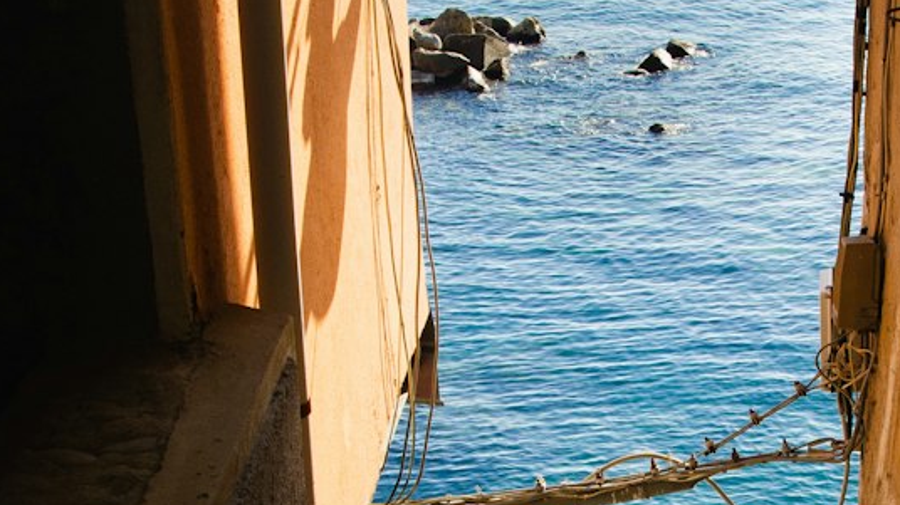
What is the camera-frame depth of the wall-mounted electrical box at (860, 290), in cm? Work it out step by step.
Edge pixels: (859, 234), (854, 333)
True size parallel to the image plane ≈ 38.5 cm
Apparent size = √((859 - 854)² + (333 - 234)²) = 99 px
Focal length ≈ 1880 px
Depth = focal length · true size / apparent size = 1880 · 38.5 / 99 = 731.1 cm
